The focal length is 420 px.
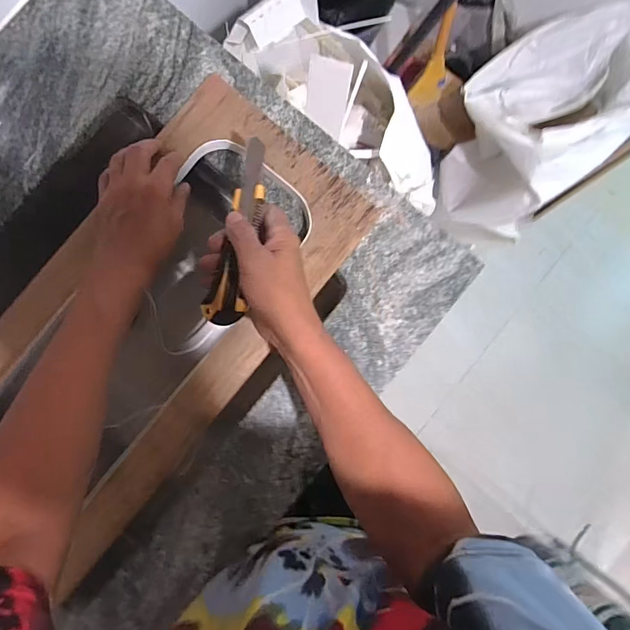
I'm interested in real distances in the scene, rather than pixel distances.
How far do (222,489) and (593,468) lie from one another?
1403mm

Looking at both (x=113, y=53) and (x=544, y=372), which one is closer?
(x=113, y=53)

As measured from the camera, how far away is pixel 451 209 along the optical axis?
1286 millimetres

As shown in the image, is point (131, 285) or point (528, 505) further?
point (528, 505)

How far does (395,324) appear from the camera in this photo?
489 millimetres

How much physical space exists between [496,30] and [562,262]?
27.72 inches

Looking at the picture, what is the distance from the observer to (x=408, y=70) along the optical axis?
120.2cm

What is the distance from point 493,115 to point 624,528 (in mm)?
1295

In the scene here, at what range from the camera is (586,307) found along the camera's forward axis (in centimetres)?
146.9

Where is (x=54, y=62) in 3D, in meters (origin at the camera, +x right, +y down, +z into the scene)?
(-0.292, -0.282, 0.431)

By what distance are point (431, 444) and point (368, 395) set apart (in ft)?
3.788

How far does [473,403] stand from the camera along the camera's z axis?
1.455 m

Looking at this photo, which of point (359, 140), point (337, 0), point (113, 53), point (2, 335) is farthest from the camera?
point (337, 0)

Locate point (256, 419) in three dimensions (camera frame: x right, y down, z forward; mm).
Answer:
(-69, 115, 465)

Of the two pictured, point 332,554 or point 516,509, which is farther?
point 516,509

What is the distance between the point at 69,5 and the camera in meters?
0.434

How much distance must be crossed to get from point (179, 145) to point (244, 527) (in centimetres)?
42.3

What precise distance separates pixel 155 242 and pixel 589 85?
3.577 feet

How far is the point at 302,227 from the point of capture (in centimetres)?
47.0

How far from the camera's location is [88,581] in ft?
1.413

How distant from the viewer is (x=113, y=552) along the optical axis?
0.433 meters

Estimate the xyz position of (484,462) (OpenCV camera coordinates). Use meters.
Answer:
(0.524, 0.467, 1.438)

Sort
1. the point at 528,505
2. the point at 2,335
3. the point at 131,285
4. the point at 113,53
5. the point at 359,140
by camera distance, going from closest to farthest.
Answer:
1. the point at 131,285
2. the point at 2,335
3. the point at 113,53
4. the point at 359,140
5. the point at 528,505
